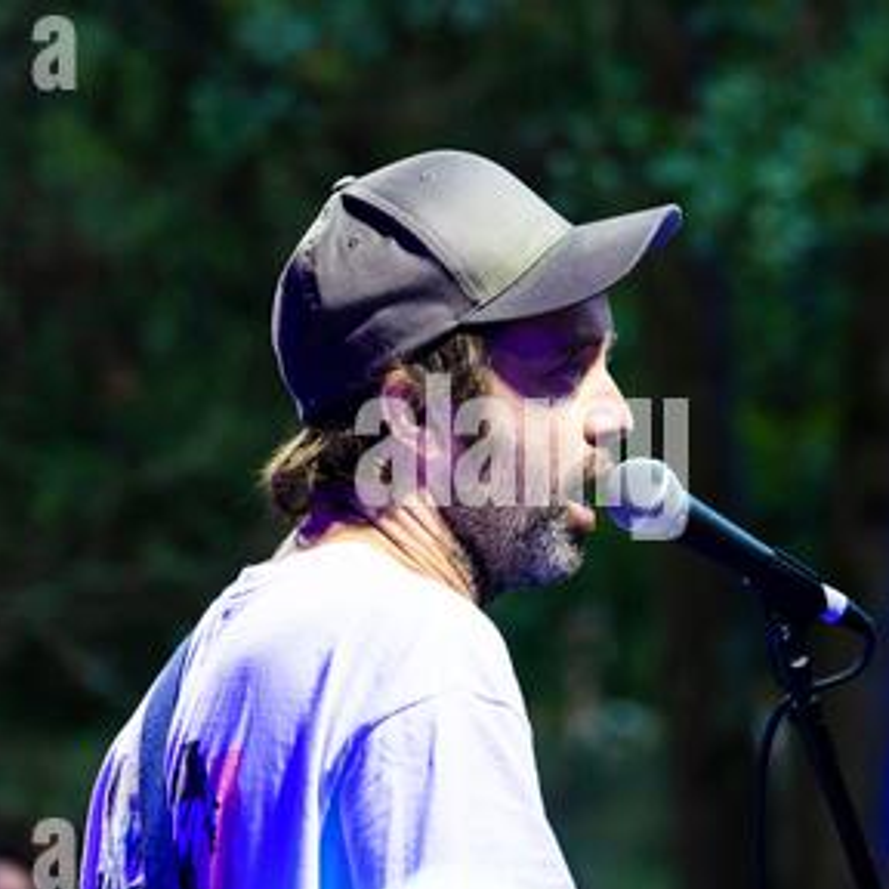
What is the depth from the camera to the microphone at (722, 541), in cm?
464.9
